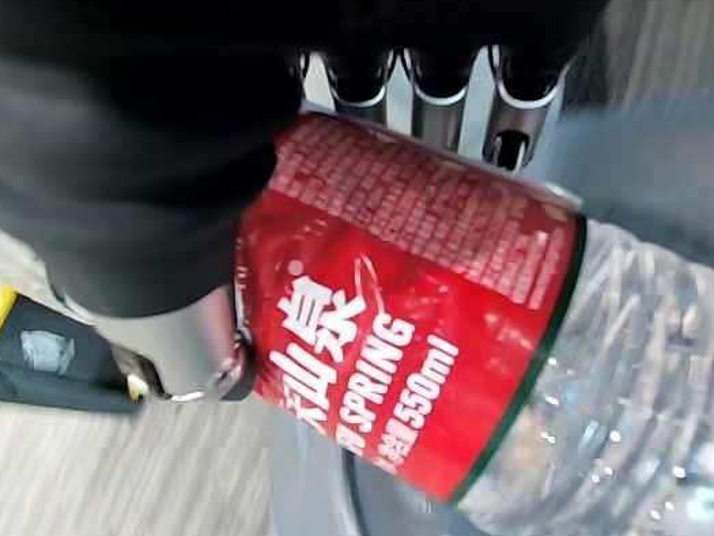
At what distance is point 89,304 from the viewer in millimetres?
68

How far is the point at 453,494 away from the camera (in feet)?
0.290

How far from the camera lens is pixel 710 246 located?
129mm

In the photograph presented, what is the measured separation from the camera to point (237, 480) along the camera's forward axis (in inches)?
27.65

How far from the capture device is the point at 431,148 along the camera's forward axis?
99 millimetres

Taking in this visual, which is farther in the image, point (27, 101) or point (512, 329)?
point (512, 329)

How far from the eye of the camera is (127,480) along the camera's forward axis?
3.064 feet

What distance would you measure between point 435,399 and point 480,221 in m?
0.037

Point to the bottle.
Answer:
[479,359]

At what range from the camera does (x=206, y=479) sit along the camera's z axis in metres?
0.757

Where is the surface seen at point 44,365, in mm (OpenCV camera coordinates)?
(-751, 233, 1008)

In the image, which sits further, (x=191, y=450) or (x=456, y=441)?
(x=191, y=450)

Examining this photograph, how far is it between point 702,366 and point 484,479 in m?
0.047

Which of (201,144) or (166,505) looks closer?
(201,144)

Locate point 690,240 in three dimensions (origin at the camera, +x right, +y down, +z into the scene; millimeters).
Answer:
(102, -9, 132)

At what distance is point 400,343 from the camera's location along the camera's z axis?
0.272 feet

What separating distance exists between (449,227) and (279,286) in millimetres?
38

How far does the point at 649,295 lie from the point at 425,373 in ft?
0.151
